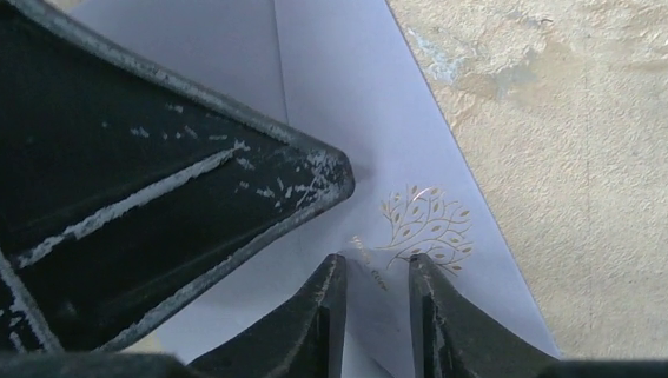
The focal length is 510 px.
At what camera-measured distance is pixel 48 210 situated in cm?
9.8

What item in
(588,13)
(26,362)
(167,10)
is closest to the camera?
(26,362)

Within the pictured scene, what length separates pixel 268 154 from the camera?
0.12m

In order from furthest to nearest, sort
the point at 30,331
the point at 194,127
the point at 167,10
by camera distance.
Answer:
the point at 167,10
the point at 194,127
the point at 30,331

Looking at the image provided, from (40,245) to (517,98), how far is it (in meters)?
0.12

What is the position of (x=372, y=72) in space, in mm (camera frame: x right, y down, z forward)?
(12, -34, 152)

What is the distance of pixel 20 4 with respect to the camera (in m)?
0.09

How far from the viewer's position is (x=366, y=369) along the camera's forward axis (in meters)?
0.15

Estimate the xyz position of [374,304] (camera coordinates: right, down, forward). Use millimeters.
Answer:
(12, 35, 153)

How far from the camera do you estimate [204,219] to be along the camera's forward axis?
11.7 centimetres

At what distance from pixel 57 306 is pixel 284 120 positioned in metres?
0.08

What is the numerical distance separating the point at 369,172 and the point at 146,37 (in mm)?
80

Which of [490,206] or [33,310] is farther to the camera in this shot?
[490,206]

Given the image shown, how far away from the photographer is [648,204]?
139mm

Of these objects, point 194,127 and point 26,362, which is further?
point 194,127

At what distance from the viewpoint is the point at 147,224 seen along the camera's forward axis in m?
0.11

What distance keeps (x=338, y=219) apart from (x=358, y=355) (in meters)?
0.04

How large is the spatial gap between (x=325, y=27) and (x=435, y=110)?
40mm

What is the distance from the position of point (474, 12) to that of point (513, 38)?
0.01m

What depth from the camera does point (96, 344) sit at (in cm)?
9.8

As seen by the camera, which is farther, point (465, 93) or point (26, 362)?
point (465, 93)

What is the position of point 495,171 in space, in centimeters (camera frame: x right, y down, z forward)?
(4.7, -0.5, 14.6)

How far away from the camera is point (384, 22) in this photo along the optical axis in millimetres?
151
